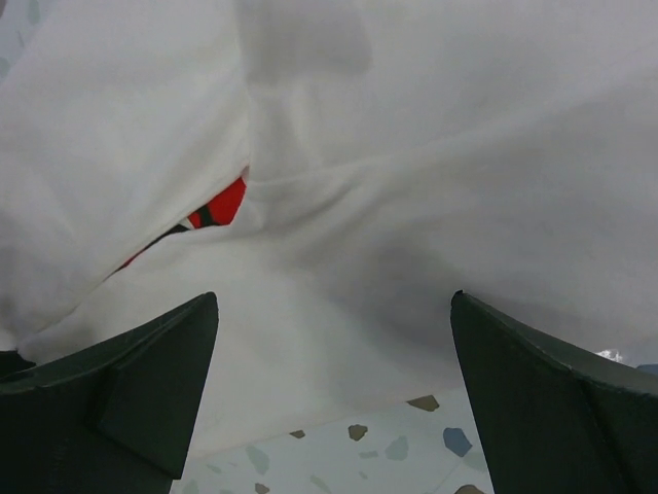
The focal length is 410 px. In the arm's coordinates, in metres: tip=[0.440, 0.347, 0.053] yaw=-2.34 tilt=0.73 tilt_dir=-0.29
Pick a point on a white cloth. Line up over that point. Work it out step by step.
White cloth: pixel (446, 146)
Spot straight below the gripper: (360, 279)
Gap right in the image ≈ 0.034 m
Gap up in the image ≈ 0.055 m
Image right, in the arm's axes = (cos(yaw), sin(yaw)) = (cos(-2.34), sin(-2.34)) = (-0.696, -0.718)
Image up, in the arm's axes = (-sin(yaw), cos(yaw)) = (0.718, -0.696)
Move = gap right × image right + gap up × image up = 0.034 × (-0.696, -0.718) + 0.055 × (0.718, -0.696) = (0.016, -0.063) m
Target = tip + move = (0.440, 0.347) + (0.016, -0.063) = (0.456, 0.284) m
Distance to move = √(0.016² + (-0.063)²) = 0.065 m
Lined up already (within 0.02 m)? 0.065 ≥ 0.02, so no
